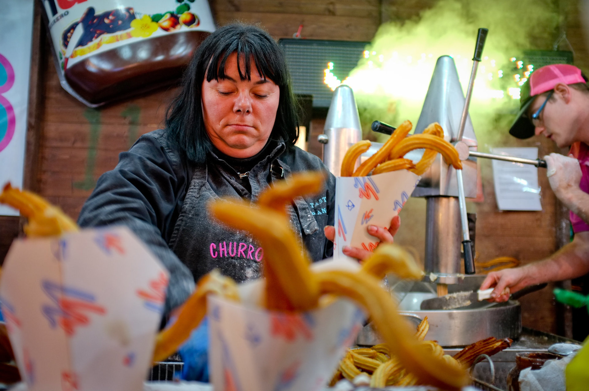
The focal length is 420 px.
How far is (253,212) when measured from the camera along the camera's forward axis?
361 millimetres

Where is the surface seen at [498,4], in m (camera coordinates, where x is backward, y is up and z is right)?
(-2.87, 1.29, 1.38)

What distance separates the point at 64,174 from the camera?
9.30ft

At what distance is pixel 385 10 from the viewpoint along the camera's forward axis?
9.46ft

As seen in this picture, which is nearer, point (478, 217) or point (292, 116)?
point (292, 116)

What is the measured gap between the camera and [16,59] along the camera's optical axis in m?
2.79

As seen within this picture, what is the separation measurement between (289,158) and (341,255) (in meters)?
0.44

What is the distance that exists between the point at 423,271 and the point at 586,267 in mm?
858

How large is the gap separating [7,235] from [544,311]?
356 cm

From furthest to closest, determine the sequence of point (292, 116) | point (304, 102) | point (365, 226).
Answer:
point (304, 102) → point (292, 116) → point (365, 226)

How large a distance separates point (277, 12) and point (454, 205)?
1.94 metres

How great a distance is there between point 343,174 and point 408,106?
1.90 meters

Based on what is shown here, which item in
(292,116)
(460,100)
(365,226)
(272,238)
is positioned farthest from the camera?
(460,100)

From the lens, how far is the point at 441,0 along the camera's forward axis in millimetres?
2891

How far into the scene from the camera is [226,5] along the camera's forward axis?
288 centimetres

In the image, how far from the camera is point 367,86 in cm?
271

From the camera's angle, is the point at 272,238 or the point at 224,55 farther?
the point at 224,55

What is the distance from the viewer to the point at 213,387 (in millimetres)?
421

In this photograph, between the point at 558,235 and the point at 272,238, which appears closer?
the point at 272,238

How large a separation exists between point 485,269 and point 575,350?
1.72 metres

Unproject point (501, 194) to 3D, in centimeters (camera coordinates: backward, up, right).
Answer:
(-286, 1, 140)

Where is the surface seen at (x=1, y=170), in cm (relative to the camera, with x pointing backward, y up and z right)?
(-273, 16, -189)

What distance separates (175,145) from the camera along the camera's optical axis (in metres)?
1.18
